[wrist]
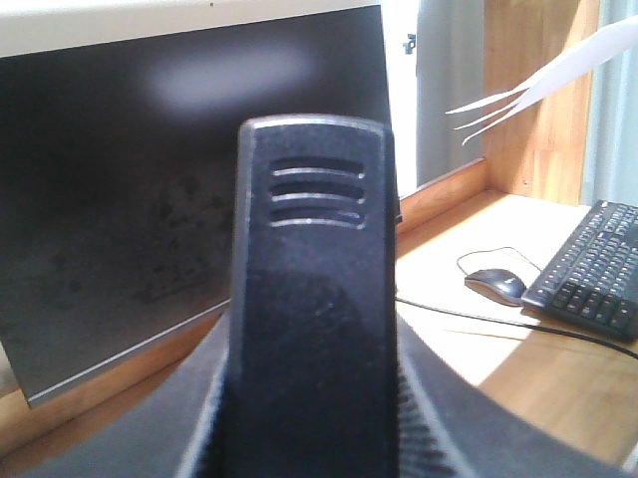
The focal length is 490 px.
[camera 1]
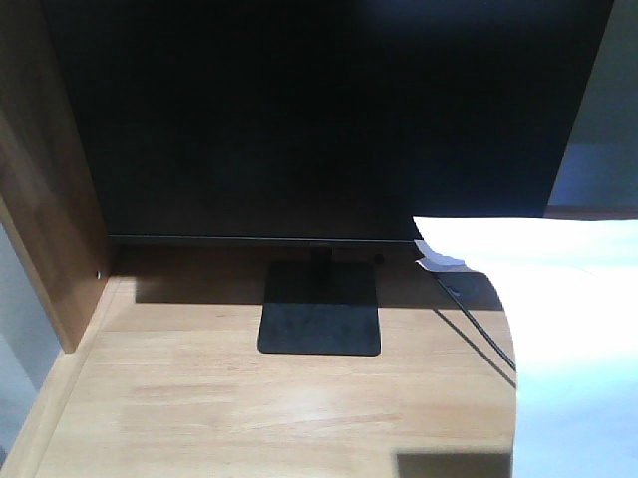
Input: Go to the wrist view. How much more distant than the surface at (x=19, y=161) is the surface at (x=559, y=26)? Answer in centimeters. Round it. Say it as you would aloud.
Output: fifty centimetres
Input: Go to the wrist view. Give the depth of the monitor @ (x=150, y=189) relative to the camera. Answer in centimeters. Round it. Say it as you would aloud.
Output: fifty centimetres
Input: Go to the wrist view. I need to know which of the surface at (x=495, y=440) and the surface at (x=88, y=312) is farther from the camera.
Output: the surface at (x=88, y=312)
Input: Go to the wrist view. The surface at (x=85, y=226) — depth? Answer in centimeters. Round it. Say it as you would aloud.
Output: forty-seven centimetres
